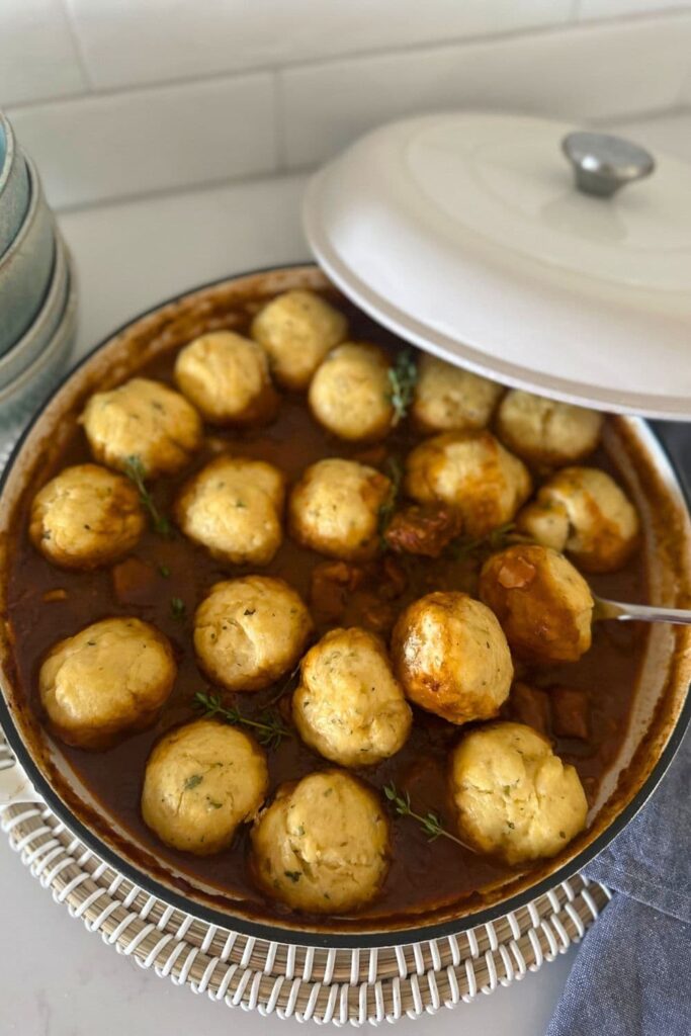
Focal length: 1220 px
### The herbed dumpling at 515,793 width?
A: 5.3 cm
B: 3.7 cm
A

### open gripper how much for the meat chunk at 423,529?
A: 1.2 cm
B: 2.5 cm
B

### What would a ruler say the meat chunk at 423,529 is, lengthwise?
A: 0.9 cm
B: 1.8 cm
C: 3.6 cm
C

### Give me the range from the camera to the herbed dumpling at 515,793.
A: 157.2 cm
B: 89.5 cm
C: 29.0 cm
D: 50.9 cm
D

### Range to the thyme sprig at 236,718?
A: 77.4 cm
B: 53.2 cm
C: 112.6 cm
B

